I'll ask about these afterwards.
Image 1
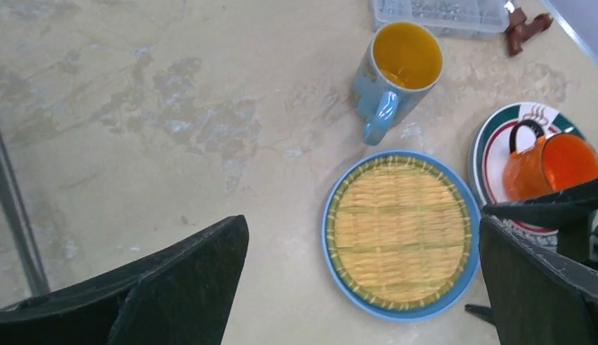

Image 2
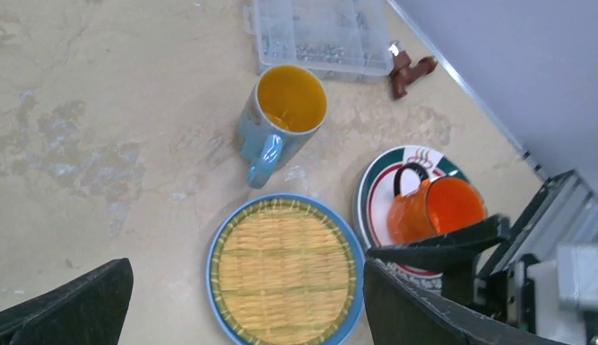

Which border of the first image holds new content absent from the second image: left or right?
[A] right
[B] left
B

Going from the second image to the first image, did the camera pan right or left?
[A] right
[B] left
B

